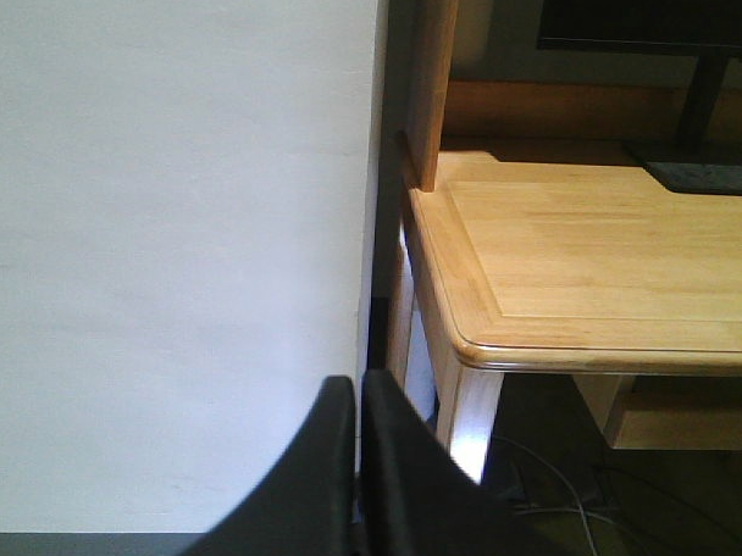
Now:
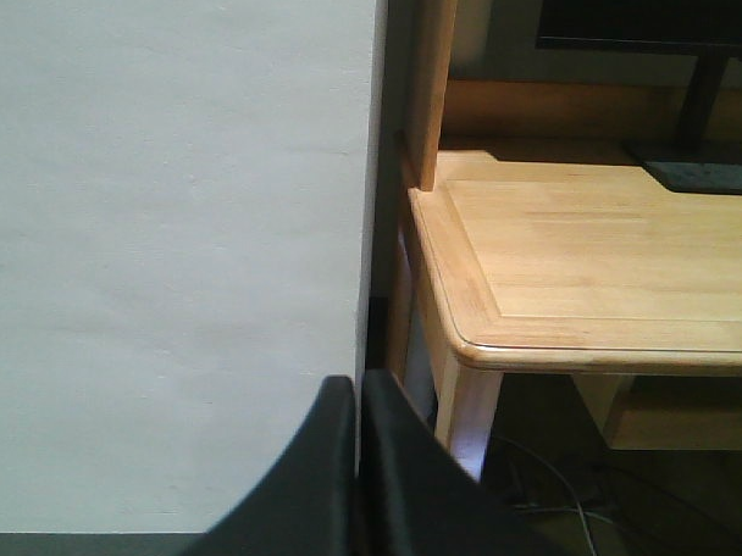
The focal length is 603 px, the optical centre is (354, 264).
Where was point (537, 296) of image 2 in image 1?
[538, 297]
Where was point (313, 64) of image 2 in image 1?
[314, 64]
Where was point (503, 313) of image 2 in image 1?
[504, 313]
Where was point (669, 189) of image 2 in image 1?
[669, 190]
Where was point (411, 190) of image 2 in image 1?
[412, 191]
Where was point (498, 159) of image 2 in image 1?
[499, 159]
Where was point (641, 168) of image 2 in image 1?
[642, 169]
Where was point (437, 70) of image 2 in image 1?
[438, 70]
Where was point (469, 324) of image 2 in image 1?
[470, 324]
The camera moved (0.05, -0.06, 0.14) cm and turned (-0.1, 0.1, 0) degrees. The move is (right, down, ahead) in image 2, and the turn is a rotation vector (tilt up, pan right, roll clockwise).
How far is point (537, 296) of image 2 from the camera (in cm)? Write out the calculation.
In image 1: (538, 297)
Lens distortion: small
Without the rotation = (538, 297) rotated by (0.1, -0.1, 0) degrees = (537, 296)
Disparity in x = 537 − 537 = 0 px, too small to triangulate
Depth by eye ≈ 52.8 cm
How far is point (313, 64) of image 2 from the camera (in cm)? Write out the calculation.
In image 1: (314, 64)
Lens distortion: small
Without the rotation = (314, 64) rotated by (0.1, -0.1, 0) degrees = (313, 63)
Disparity in y = 63 − 64 = -1 px, too small to triangulate
Depth by eye ≈ 63.1 cm
